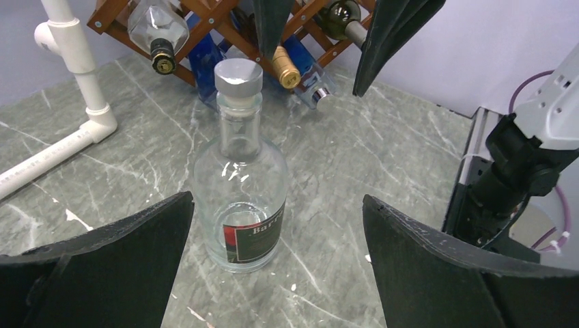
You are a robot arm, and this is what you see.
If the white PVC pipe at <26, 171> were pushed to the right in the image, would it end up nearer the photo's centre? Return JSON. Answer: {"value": "yes"}
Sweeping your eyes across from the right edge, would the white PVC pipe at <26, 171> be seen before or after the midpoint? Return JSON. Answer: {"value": "after"}
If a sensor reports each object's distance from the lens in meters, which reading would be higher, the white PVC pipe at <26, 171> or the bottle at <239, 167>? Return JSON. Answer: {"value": "the white PVC pipe"}
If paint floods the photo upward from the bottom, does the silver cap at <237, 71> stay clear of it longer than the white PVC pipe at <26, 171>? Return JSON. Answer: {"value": "yes"}
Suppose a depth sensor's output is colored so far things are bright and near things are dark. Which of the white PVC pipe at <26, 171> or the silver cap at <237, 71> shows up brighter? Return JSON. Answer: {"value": "the white PVC pipe"}
